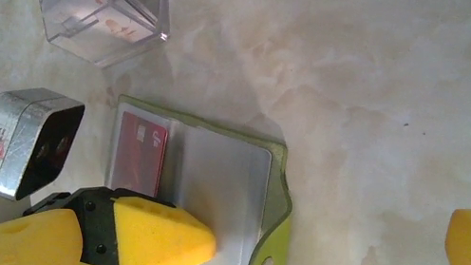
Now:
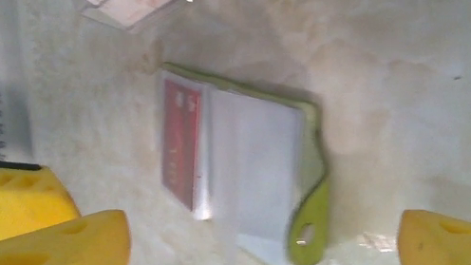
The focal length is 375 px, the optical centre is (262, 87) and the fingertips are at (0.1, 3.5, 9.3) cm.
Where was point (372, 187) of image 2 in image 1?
[328, 223]
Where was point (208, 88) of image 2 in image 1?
[176, 124]
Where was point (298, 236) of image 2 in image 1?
out of view
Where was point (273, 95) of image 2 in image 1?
[243, 134]
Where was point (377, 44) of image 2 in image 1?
[339, 91]
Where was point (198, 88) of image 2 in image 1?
[166, 124]
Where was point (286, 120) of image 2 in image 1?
[255, 158]
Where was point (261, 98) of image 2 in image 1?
[231, 136]
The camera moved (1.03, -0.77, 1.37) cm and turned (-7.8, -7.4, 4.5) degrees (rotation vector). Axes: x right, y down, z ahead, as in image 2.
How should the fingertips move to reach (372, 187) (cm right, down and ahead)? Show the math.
Same point in image 1: (328, 223)
Lens distortion: small
Corrected for the turn = (328, 223) rotated by (7.8, 7.4, -4.5) degrees = (384, 164)
Disparity in y = 164 − 187 = -23 px
Pixels from centre = 164 − 87 = 77 px
Depth = (focal length × move down − pixels from centre × move ahead) ÷ disparity = (375 × (-0.77) − 77 × 1.37) ÷ (-23) = (-288.75 − 105.49) ÷ (-23) = -394.24 ÷ (-23) = 17.1 cm
Right of the camera = (x − centre x) × depth ÷ focal length = (372 − 262) × 17.1 ÷ 375 = 5.0 cm
Down from the camera = (y − centre y) × depth ÷ focal length = (187 − 87) × 17.1 ÷ 375 = 4.6 cm
From the fingertips = (right, down, depth) − fingertips = (5.0, 4.6, 17.1) − (0.1, 3.5, 9.3) = (4.9, 1.1, 7.8) cm
If I closed now, would that point be between the fingertips? no
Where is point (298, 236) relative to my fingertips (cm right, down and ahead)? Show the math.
Same point in image 1: out of view, so can't triangulate
Depth ≈ 17.5 cm
Right of the camera = (x − centre x) × depth ÷ focal length = (298 − 262) × 17.5 ÷ 375 = 1.7 cm
Down from the camera = (y − centre y) × depth ÷ focal length = (236 − 87) × 17.5 ÷ 375 = 7.0 cm
From the fingertips = (right, down, depth) − fingertips = (1.7, 7.0, 17.5) − (0.1, 3.5, 9.3) = (1.6, 3.5, 8.2) cm
If I closed now, would that point be between the fingertips? no
